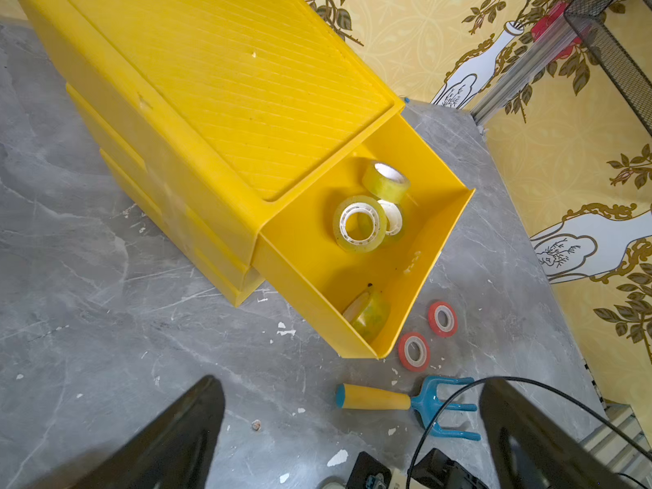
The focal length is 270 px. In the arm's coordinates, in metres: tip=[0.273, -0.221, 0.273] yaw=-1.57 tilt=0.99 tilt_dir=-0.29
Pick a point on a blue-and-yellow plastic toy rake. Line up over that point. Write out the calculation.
Blue-and-yellow plastic toy rake: pixel (373, 398)
Going straight down, the gripper lands at: (254, 385)
Gap right in the image ≈ 0.144 m
Gap up in the image ≈ -0.014 m
Image right, in the arm's axes = (cos(yaw), sin(yaw)) = (cos(-1.57), sin(-1.57)) = (0.001, -1.000)
Image up, in the arm's axes = (-sin(yaw), cos(yaw)) = (1.000, 0.001)
Move = gap right * image right + gap up * image up = 0.144 * (0.001, -1.000) + (-0.014) * (1.000, 0.001) = (-0.014, -0.144) m
Target = tip + move = (0.273, -0.221) + (-0.014, -0.144) = (0.259, -0.365) m
Length of the move = sqrt((-0.014)^2 + (-0.144)^2) = 0.145 m
Lined up to begin with (within 0.02 m)? 0.145 >= 0.02, so no
